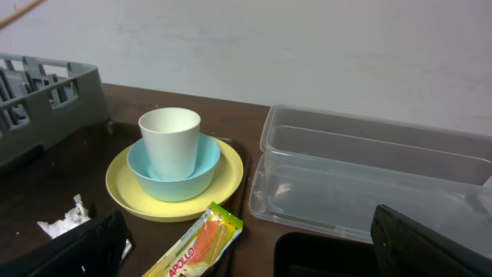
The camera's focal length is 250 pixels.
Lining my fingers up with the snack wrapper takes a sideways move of 0.050 m to the left.
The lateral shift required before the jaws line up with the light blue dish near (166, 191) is 0.094 m to the left.
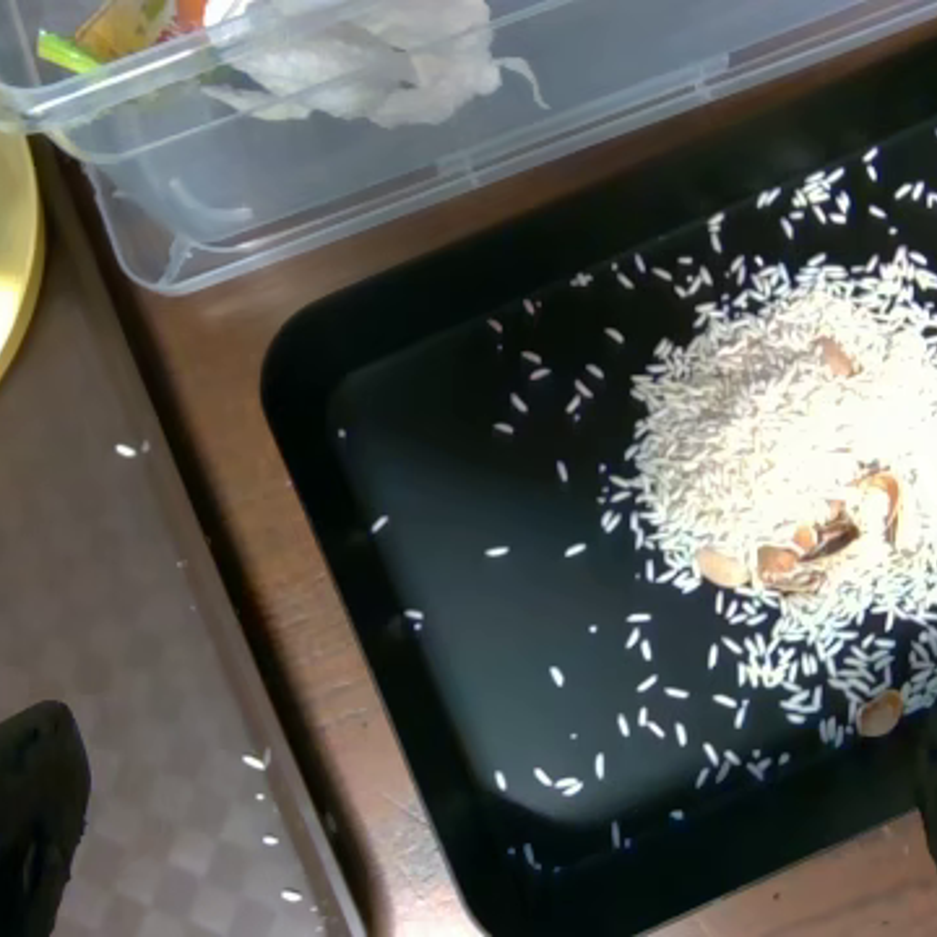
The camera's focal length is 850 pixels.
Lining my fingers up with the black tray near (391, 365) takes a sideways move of 0.031 m to the left.
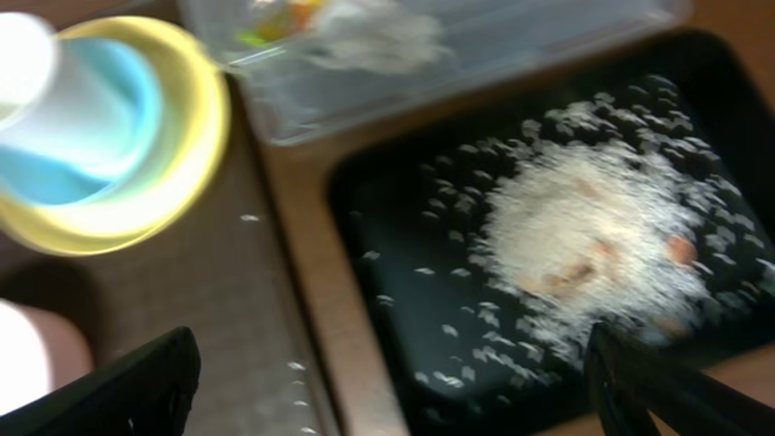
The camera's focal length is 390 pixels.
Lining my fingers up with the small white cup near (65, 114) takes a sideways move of 0.187 m to the left.
